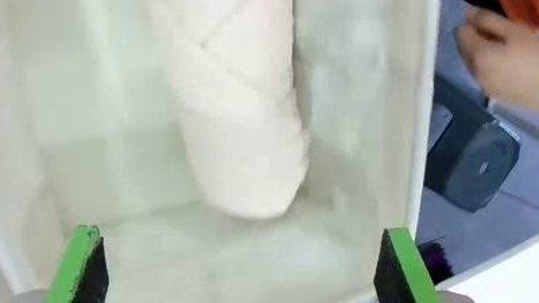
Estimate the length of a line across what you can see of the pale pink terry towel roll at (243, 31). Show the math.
Physical size ≈ 7.0 cm
Opposite edges: (159, 39), (292, 28)
Size in the image = √((292 - 159)² + (39 - 28)²) = 133 px
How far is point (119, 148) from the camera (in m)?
0.317
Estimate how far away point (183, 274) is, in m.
0.302
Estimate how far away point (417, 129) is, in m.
0.249
